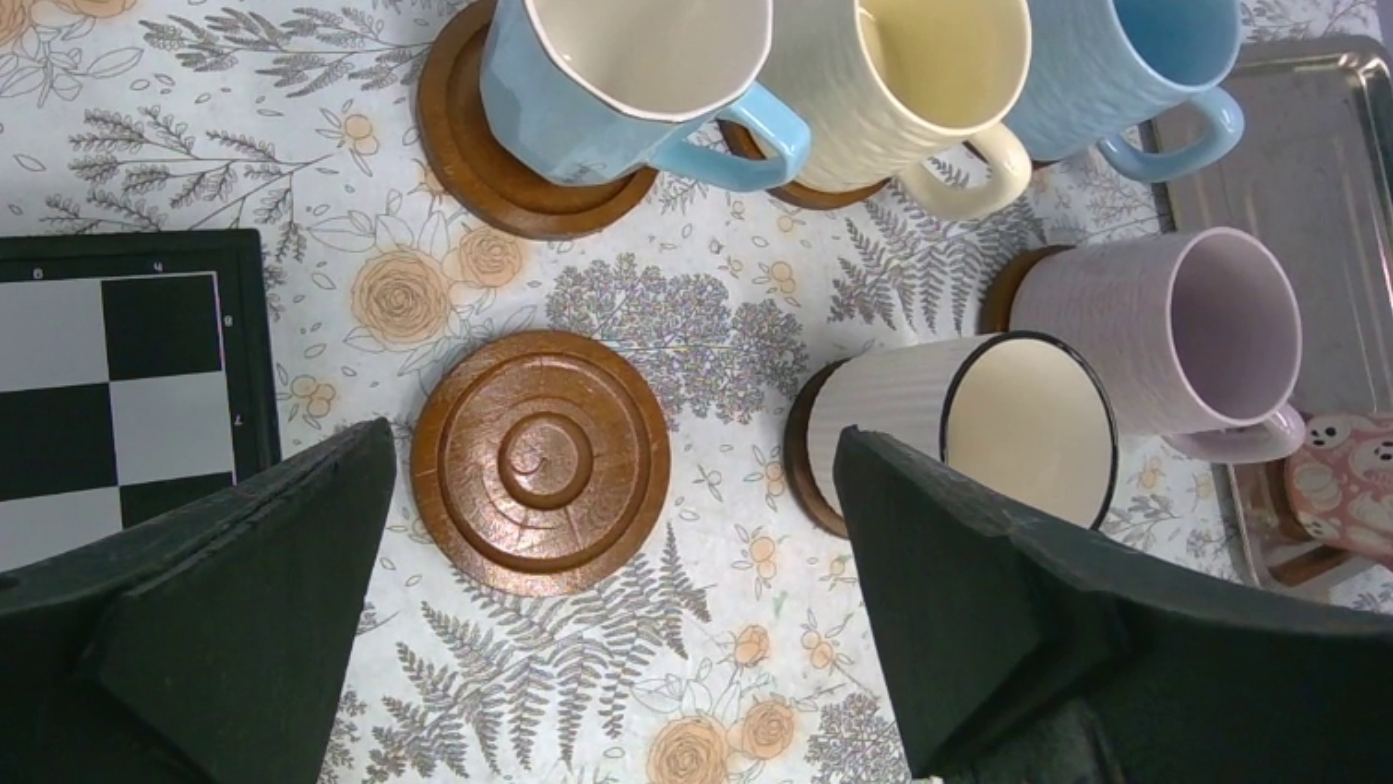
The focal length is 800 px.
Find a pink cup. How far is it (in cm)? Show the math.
Location: (1168, 305)
Opposite edges: (1154, 238), (1158, 433)
Apparent size = √((1158 - 1154)² + (433 - 238)²) = 195 px
Real size ≈ 9.0 cm
Depth = focal length × real size / apparent size = 800 × 9.0 / 195 = 36.9 cm
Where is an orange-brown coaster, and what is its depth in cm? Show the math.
Location: (539, 443)
Opposite edges: (540, 332), (540, 594)
Apparent size = 594 - 332 = 262 px
Real size ≈ 10.8 cm
Depth = focal length × real size / apparent size = 800 × 10.8 / 262 = 33.0 cm
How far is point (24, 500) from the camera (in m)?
0.256
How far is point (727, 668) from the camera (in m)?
0.361
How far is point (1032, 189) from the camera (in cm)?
44.9
